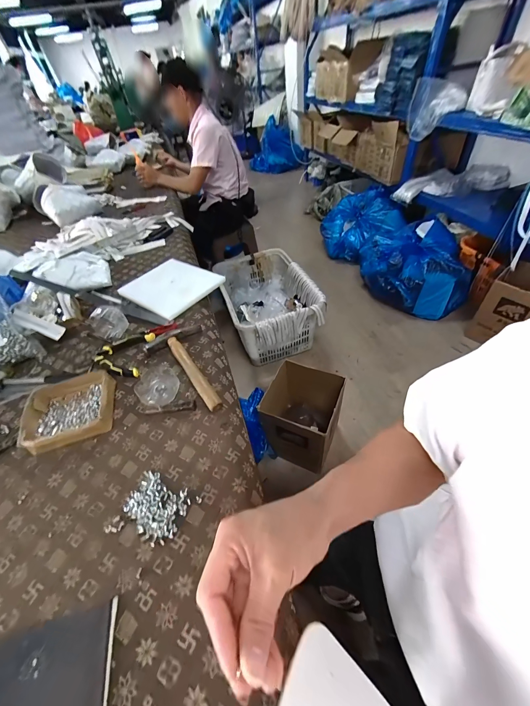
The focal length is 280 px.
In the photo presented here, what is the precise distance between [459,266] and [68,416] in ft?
5.913

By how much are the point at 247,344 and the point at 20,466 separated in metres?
1.015

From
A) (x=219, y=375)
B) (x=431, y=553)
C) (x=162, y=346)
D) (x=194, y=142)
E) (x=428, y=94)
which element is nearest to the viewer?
(x=431, y=553)

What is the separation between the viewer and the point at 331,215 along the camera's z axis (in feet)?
7.349

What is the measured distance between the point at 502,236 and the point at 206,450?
170.6cm

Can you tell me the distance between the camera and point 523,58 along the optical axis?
3.702 ft

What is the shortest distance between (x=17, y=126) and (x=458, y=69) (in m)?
2.567

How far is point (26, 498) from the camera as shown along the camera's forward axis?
421 millimetres

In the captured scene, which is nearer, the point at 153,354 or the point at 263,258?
the point at 153,354

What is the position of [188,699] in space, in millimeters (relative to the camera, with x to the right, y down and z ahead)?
(-76, 346, 275)

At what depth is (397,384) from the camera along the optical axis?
1.345 metres

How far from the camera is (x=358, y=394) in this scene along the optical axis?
1342mm

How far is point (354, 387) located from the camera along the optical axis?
1361 millimetres

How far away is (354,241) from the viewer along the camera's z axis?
2.016m

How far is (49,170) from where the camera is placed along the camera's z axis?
1225mm

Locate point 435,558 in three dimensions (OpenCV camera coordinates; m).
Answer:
(0.201, 0.243, 0.325)

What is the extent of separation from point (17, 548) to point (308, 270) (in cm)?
217.9

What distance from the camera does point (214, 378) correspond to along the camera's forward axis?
542 millimetres

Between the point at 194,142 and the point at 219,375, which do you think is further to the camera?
the point at 194,142

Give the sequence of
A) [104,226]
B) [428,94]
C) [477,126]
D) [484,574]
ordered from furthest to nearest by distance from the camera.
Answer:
[428,94], [477,126], [104,226], [484,574]

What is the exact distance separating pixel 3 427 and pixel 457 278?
1888mm

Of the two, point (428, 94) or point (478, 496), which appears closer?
point (478, 496)

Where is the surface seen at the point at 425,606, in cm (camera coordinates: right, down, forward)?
(18.7, 29.5, 32.1)
